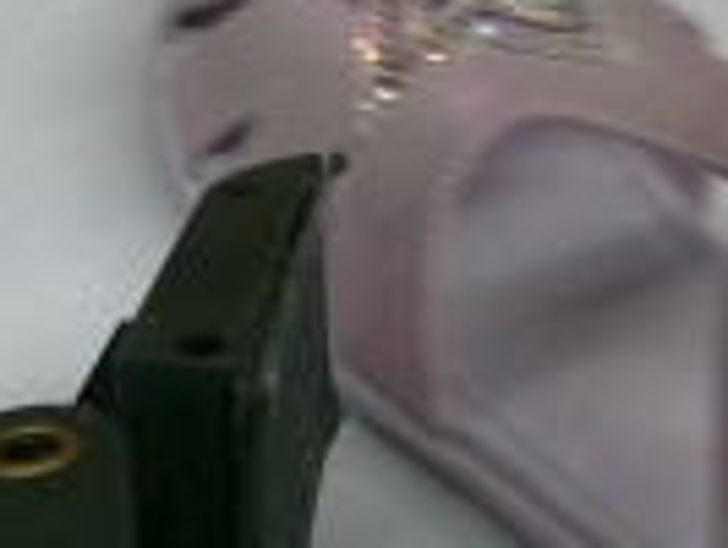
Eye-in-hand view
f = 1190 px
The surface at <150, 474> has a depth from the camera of 7.5 centimeters.
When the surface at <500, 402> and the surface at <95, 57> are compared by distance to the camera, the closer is the surface at <500, 402>.
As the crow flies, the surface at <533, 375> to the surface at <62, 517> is 10.5 centimeters.
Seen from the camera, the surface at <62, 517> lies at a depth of 6.6 centimeters.
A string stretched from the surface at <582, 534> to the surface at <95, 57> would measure 10.8 centimeters.
